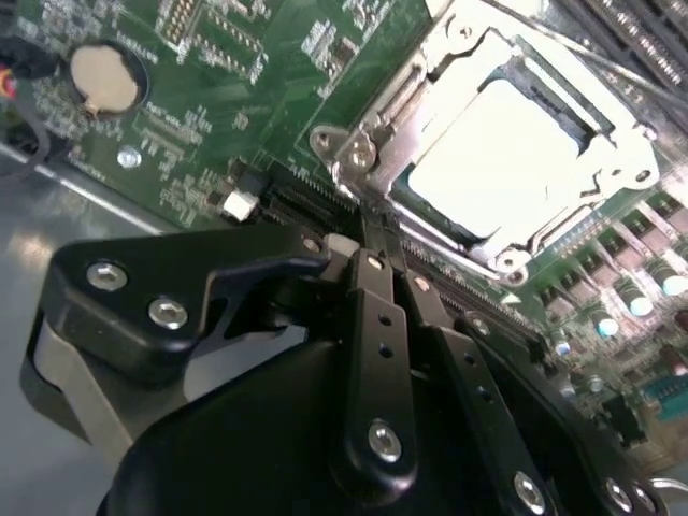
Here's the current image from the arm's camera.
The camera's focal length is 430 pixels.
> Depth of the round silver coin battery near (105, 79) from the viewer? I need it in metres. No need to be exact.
0.13 metres
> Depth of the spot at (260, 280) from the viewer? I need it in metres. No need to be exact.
0.10 metres
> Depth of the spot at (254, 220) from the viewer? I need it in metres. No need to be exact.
0.16 metres
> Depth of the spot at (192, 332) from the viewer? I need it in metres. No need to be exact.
0.07 metres
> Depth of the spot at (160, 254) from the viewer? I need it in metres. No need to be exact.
0.08 metres
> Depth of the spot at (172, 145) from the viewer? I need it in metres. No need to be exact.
0.15 metres
